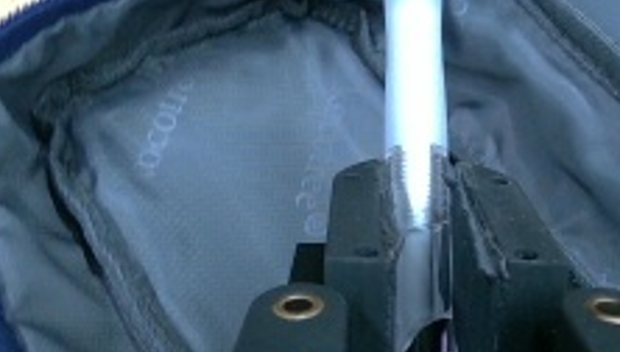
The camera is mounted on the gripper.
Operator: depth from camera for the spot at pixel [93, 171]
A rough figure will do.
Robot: Approximately 15 centimetres.
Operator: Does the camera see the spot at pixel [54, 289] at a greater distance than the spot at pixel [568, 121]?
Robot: No.
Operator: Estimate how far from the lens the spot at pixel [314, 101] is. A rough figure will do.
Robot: The camera is 17 centimetres from the spot at pixel [314, 101].
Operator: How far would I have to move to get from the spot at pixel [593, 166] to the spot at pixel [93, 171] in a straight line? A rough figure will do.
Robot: I get 12 centimetres.
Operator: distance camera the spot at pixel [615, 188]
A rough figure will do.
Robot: Roughly 14 centimetres.
